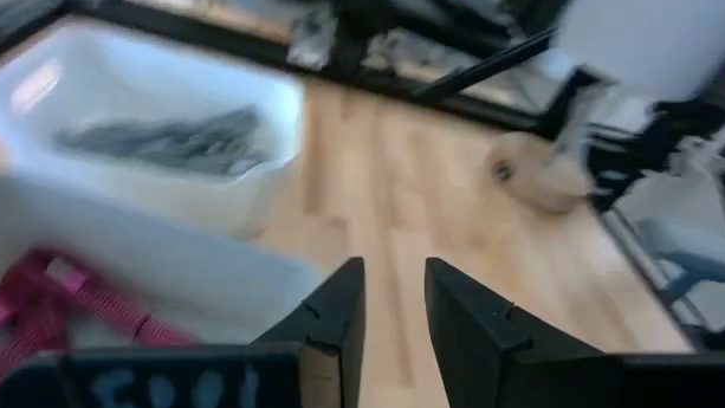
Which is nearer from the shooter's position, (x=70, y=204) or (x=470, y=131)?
(x=70, y=204)

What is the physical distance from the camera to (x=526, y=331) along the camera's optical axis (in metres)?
0.06

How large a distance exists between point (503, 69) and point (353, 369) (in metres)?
0.63

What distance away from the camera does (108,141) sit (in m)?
0.34

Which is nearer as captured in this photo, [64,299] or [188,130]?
[64,299]

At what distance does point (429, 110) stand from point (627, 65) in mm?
293

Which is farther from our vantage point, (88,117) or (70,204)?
(88,117)

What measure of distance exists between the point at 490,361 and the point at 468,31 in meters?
0.89

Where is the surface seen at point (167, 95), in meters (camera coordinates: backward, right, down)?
(-0.370, -0.189, -0.106)

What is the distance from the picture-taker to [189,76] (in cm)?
36.5

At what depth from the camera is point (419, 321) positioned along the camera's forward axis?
319 mm

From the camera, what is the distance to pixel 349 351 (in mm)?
70

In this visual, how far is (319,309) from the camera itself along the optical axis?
7.4 cm

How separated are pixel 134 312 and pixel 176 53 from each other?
0.24m

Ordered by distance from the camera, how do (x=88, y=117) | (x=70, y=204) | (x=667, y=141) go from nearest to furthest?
1. (x=70, y=204)
2. (x=88, y=117)
3. (x=667, y=141)

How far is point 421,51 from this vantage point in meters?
0.85

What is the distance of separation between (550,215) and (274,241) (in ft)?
1.23

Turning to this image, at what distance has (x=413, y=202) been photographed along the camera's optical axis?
43.7 centimetres

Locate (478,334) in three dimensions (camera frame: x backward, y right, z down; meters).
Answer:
(-0.068, 0.021, 0.023)

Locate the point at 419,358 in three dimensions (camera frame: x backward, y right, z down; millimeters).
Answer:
(-293, 44, 119)

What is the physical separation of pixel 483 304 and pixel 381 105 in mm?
553

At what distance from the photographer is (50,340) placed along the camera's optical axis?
0.693 ft

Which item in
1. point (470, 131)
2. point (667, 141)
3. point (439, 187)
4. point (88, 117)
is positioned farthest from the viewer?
point (667, 141)
